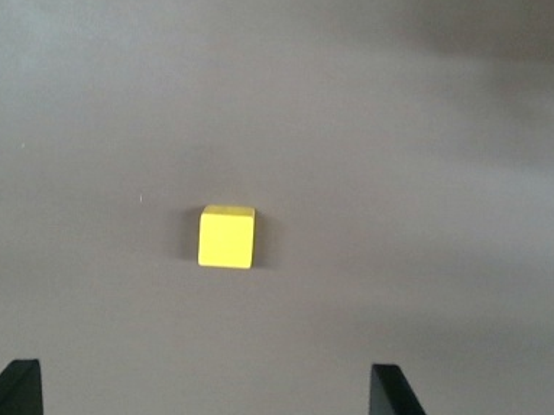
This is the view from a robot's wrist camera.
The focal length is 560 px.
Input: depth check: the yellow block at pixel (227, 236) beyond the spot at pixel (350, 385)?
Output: No
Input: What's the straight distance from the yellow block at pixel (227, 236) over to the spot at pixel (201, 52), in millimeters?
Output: Around 181mm
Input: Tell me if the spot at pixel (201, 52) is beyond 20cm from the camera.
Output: Yes
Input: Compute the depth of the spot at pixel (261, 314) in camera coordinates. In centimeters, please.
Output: Around 58.4cm
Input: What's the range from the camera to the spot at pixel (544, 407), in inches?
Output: Around 23.7in
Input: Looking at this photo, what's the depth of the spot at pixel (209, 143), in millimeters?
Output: Around 552mm
